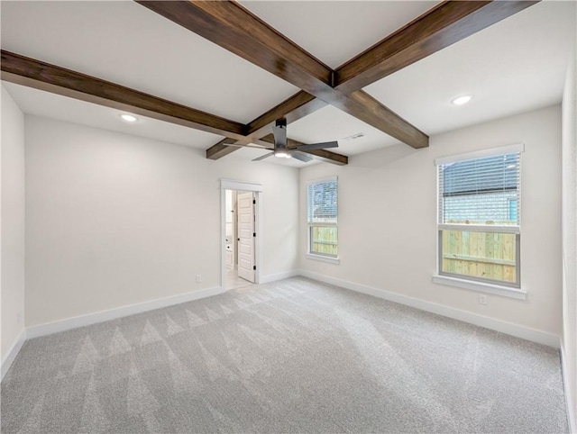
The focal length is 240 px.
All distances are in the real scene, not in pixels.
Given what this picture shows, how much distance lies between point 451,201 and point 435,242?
25.4 inches

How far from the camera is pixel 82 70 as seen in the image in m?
1.99

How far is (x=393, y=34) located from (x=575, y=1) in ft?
3.14

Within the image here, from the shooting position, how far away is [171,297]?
154 inches

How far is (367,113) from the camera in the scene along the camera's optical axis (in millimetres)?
2479

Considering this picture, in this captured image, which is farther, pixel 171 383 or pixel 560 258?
pixel 560 258

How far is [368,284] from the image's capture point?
4449 millimetres

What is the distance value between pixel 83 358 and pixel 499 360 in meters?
4.23

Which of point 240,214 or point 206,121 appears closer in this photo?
point 206,121

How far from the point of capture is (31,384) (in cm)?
205

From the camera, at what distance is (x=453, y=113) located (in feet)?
9.20

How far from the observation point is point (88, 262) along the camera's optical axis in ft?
10.6

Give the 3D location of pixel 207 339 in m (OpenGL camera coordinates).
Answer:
(-0.95, -1.46, -2.80)

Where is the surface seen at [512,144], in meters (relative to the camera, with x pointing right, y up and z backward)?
(2.72, 0.88, -2.87)

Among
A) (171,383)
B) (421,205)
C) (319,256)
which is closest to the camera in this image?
(171,383)

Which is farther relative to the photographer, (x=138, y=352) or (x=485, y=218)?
(x=485, y=218)

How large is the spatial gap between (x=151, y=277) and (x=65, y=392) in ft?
6.16

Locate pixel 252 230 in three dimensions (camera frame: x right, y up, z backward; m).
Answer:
(-0.79, -0.31, -5.27)

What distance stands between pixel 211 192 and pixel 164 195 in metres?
0.81

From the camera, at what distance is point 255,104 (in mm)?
2602

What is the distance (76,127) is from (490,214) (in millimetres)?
5607

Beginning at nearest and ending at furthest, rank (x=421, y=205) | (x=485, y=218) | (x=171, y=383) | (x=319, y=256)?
(x=171, y=383), (x=485, y=218), (x=421, y=205), (x=319, y=256)

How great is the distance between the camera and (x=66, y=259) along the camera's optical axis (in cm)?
308
